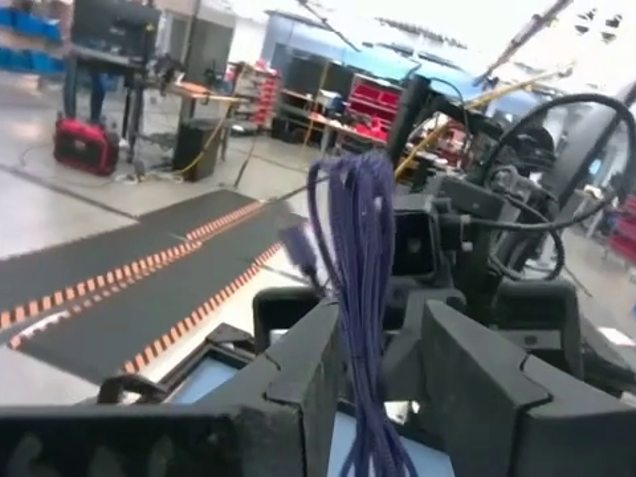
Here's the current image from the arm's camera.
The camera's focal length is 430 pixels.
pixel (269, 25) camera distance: 5.405 m.
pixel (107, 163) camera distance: 3.799 m.
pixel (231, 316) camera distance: 2.357 m.
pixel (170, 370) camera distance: 0.632 m.
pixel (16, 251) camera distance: 2.417 m.
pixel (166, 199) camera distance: 3.745 m.
